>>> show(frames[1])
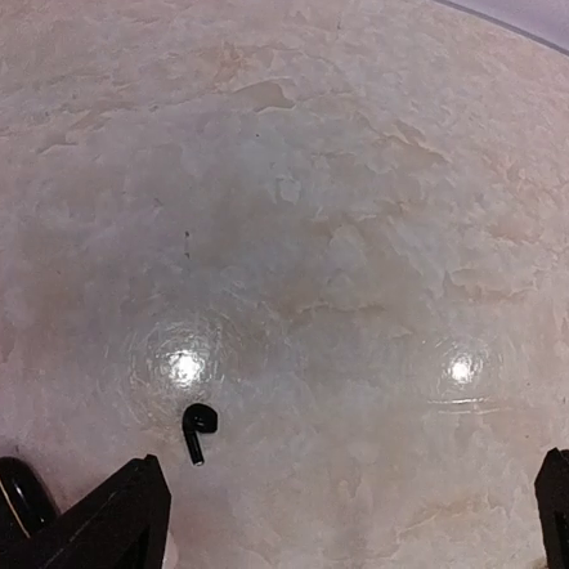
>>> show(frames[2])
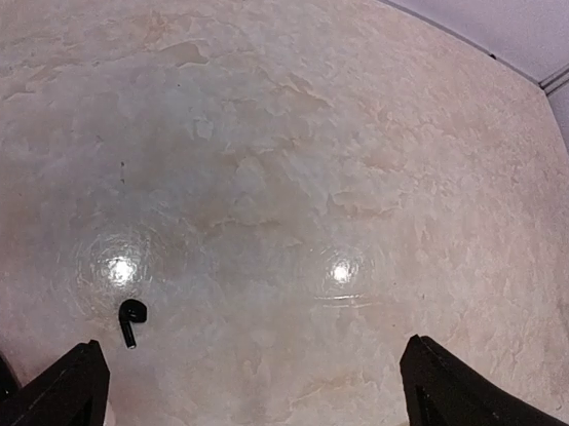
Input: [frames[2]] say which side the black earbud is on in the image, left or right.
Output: left
